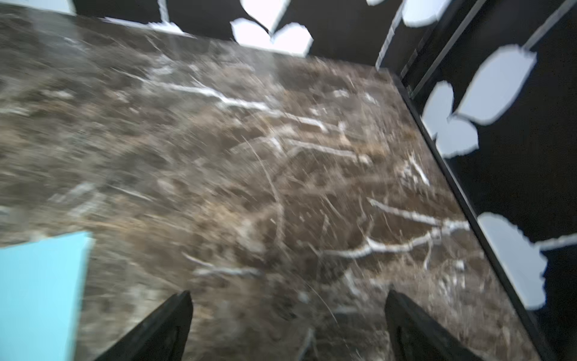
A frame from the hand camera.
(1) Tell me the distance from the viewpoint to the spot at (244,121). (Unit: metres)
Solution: Approx. 0.250 metres.
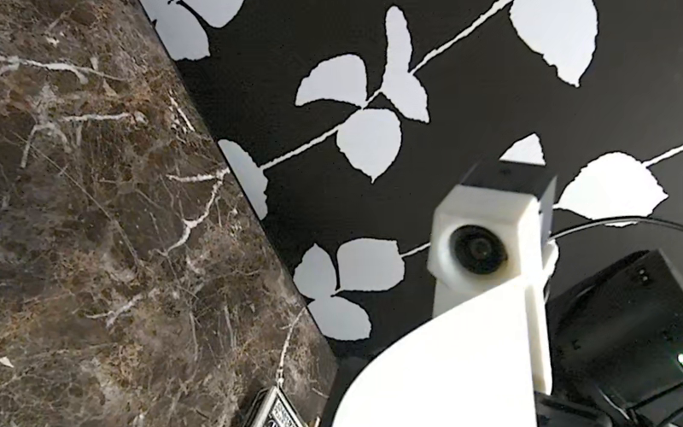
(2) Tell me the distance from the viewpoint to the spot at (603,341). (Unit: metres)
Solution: Approx. 0.246 metres.
